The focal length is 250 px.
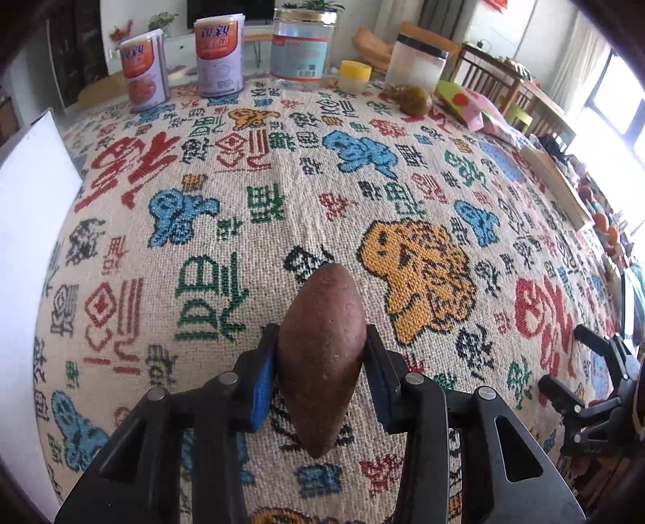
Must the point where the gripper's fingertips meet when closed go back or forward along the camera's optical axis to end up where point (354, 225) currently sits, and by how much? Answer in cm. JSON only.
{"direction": "forward", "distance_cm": 4.2}

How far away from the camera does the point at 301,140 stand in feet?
0.708

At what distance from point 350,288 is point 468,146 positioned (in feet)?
1.067

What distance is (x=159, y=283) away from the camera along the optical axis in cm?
13.1

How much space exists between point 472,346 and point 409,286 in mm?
62

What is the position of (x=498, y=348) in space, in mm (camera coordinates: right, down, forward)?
(130, 60, 139)

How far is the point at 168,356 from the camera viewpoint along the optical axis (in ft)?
0.367

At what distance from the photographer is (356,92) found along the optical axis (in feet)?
0.998

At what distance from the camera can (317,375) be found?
0.294 ft

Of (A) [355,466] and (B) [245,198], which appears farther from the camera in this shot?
(B) [245,198]

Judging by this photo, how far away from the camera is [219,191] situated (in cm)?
17.1

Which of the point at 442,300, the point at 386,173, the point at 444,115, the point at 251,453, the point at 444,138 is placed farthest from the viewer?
the point at 444,115

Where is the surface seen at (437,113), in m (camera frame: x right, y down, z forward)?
(0.198, -0.256, 0.325)

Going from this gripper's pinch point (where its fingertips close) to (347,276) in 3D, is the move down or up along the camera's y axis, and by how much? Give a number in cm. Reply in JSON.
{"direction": "up", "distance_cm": 3.0}

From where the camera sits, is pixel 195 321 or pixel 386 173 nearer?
pixel 195 321

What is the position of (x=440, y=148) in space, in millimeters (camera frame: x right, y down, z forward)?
(149, -146, 257)

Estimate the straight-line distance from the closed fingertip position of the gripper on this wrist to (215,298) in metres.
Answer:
0.061

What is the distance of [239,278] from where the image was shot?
5.55 inches

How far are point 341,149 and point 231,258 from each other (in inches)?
5.82

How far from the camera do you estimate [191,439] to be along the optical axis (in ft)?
0.298

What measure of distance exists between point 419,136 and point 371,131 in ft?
0.227

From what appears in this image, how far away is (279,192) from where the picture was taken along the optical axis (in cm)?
17.6

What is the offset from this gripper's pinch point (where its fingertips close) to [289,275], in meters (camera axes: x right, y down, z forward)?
(-0.017, -0.029, 0.015)

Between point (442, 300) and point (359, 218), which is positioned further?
point (359, 218)

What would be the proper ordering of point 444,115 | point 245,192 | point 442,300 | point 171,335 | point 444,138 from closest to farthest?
point 171,335
point 442,300
point 245,192
point 444,138
point 444,115

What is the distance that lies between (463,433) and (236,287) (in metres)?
0.133

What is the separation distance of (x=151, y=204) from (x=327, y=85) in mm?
312
